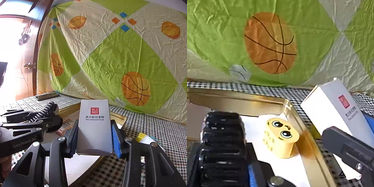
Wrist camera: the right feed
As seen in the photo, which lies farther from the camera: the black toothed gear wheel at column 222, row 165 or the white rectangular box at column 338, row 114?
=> the white rectangular box
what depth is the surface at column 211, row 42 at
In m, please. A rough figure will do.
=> 0.37 m
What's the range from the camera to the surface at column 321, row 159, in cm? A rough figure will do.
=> 19 cm
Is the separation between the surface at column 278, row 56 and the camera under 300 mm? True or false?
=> false
